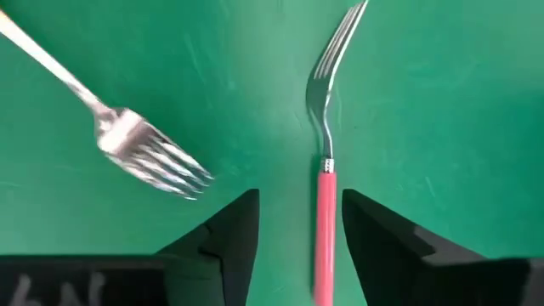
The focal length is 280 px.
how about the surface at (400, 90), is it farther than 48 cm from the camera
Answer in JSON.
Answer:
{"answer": false}
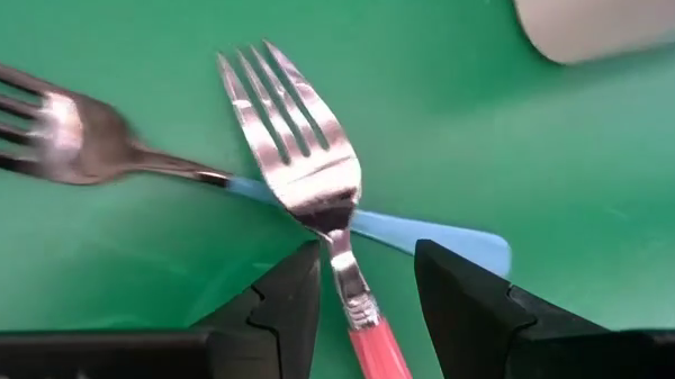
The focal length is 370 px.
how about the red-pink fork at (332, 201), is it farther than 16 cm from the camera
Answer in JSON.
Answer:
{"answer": false}
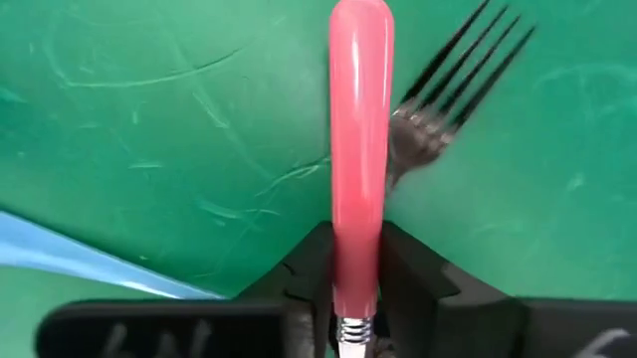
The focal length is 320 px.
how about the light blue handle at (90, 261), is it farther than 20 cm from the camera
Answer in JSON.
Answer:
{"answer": false}
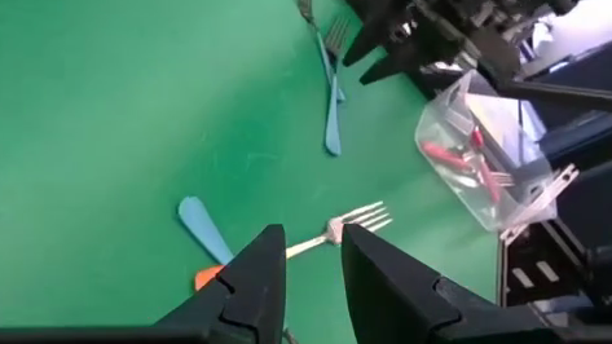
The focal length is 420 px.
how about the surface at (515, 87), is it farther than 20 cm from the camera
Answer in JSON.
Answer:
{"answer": true}
